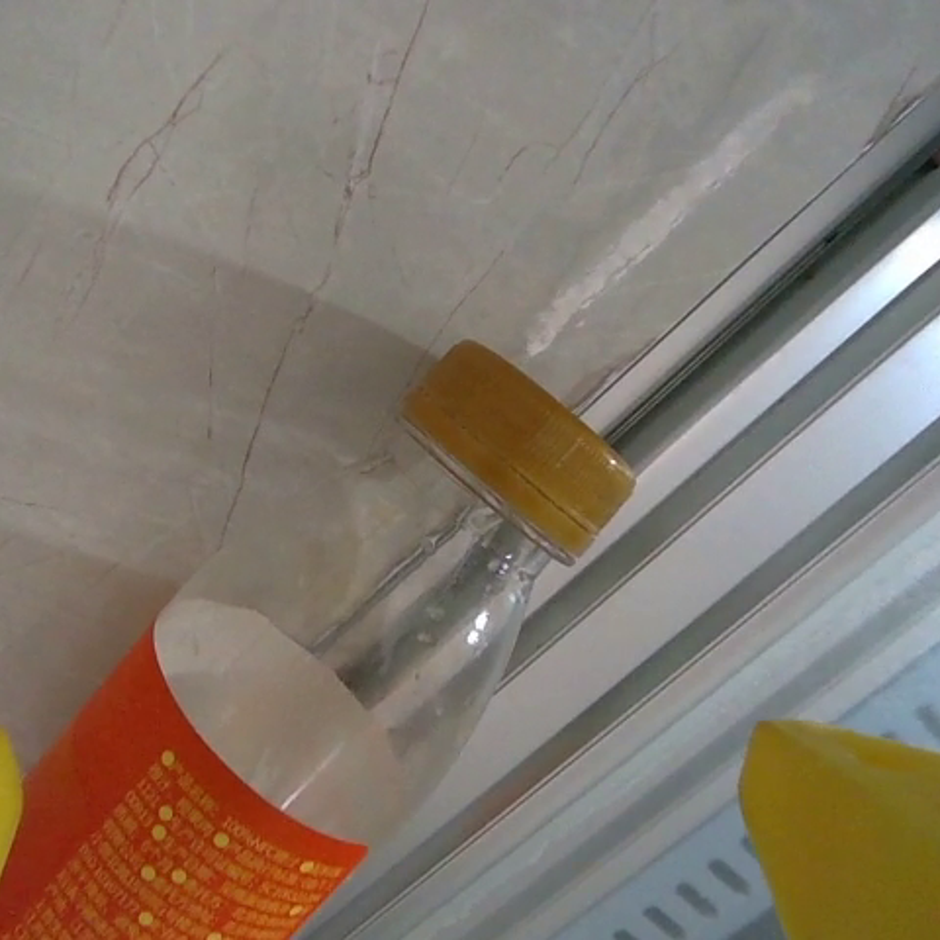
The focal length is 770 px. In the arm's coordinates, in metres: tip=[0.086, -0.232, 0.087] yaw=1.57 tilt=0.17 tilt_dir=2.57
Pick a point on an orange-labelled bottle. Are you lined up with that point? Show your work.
Orange-labelled bottle: pixel (228, 782)
Going straight down, the gripper lands at: (346, 557)
Offset right in the picture ≈ -0.021 m
Offset up in the picture ≈ -0.017 m
Picture right, in the arm's axes = (cos(yaw), sin(yaw)) = (cos(1.57), sin(1.57)) = (0.001, 1.000)
Picture up, in the arm's axes = (-sin(yaw), cos(yaw)) = (-1.000, 0.001)
Move = offset right × picture right + offset up × picture up = -0.021 × (0.001, 1.000) + (-0.017) × (-1.000, 0.001) = (0.017, -0.021) m
Target = tip + move = (0.086, -0.232) + (0.017, -0.021) = (0.103, -0.253) m
Length of the move = √(0.017² + (-0.021)²) = 0.027 m
Lined up (within 0.02 m)? 0.027 ≥ 0.02, so no
